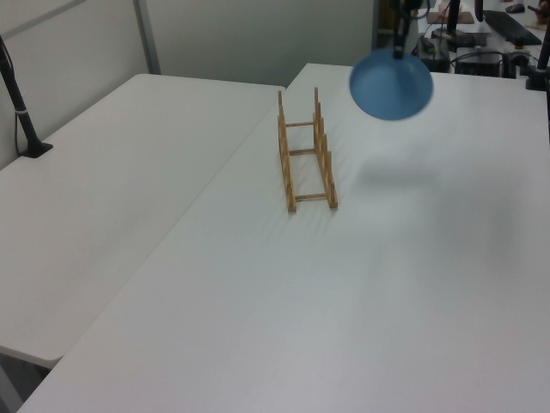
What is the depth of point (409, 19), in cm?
118.7
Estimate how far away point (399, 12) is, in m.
1.16
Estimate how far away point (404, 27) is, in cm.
119.1
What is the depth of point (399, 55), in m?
1.26
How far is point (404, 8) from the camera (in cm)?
115.3
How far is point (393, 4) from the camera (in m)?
1.16
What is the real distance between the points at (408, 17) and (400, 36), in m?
0.05
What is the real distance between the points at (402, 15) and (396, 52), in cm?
10.5
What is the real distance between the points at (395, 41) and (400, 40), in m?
0.01
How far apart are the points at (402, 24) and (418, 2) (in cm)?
5.5
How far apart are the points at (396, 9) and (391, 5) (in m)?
0.02
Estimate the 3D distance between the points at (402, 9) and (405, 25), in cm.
3.7
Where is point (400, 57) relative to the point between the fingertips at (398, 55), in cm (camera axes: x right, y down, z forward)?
0.2, 0.6, -0.8
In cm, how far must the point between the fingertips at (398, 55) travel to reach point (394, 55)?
1.3
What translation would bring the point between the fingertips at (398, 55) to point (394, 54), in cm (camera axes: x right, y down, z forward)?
-1.1, 0.1, -0.9
